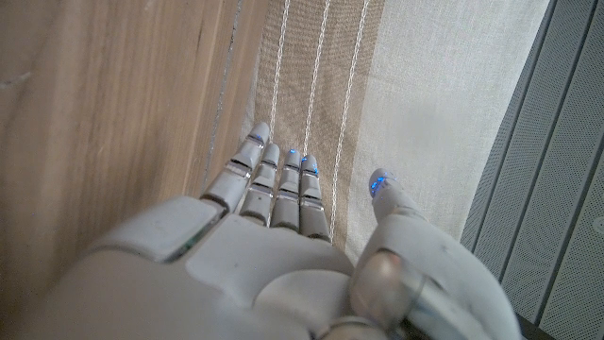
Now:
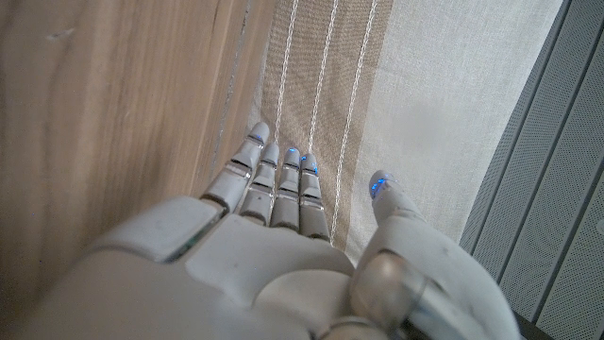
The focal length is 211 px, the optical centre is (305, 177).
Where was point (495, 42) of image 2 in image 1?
[484, 47]
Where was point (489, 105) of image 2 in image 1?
[481, 109]
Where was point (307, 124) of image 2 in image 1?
[301, 135]
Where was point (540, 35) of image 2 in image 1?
[527, 39]
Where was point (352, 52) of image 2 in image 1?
[343, 62]
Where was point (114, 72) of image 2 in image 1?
[83, 110]
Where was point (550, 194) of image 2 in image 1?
[546, 193]
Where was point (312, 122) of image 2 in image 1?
[307, 133]
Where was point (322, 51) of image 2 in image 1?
[313, 61]
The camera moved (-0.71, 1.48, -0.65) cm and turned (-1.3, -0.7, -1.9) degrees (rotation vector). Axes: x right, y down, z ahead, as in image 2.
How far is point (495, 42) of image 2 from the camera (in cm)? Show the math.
In image 1: (484, 47)
Lens distortion: small, but non-square pixels can throw off triangulation
Depth ≈ 62.0 cm
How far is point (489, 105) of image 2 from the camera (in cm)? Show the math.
In image 1: (481, 109)
Lens distortion: small
Corrected for the turn = (481, 109) rotated by (1.3, 0.7, 1.9) degrees = (489, 109)
Disparity in y = 109 - 105 = 4 px, too small to triangulate
Depth ≈ 65.3 cm
